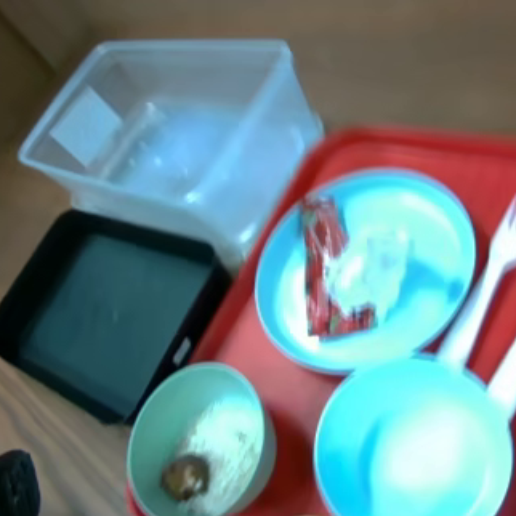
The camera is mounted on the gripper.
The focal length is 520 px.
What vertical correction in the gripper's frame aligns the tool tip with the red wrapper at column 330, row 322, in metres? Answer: 0.127 meters down.
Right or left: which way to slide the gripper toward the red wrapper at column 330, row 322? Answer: Right.
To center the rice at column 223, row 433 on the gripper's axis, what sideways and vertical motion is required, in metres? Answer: 0.051 meters left, then 0.206 meters down.
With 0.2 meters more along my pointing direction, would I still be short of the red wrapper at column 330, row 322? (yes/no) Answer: Yes.
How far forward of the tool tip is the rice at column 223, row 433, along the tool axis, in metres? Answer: 0.255 meters.
